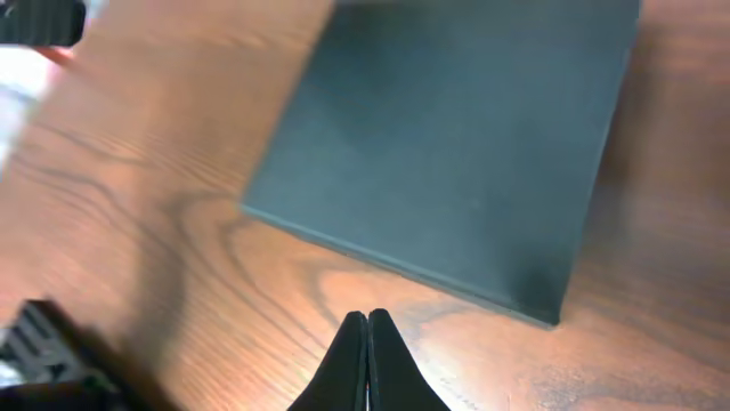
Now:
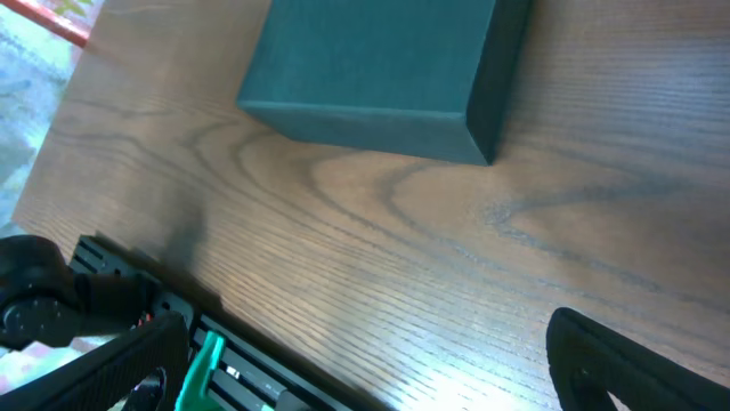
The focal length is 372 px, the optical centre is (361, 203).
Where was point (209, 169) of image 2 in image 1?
[192, 247]
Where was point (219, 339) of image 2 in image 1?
out of view
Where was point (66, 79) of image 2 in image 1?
[36, 98]
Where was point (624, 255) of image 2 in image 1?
out of view
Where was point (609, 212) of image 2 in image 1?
out of view
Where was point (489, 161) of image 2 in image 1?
[553, 326]
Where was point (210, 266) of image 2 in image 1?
[182, 376]
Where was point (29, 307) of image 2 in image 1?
moved
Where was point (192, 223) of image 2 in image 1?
[164, 311]
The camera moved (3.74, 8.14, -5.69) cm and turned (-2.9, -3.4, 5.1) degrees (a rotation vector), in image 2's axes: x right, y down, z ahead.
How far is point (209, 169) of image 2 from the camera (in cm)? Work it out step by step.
In image 1: (192, 247)
Lens distortion: small
Corrected for the turn = (192, 247) rotated by (2.9, 3.4, -5.1) degrees = (222, 241)
Shift in y = 241 − 169 = 72 px
Pixels from centre = 241 − 203 = 38 px
Depth = (focal length × move down − pixels from centre × move ahead) ÷ shift = (372 × 8.14 − 38 × (-5.69)) ÷ 72 = (3028.08 − (-216.22)) ÷ 72 = 3244.3 ÷ 72 = 45.1 cm
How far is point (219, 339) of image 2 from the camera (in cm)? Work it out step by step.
In image 1: out of view, so can't triangulate
Depth by eye ≈ 33.8 cm
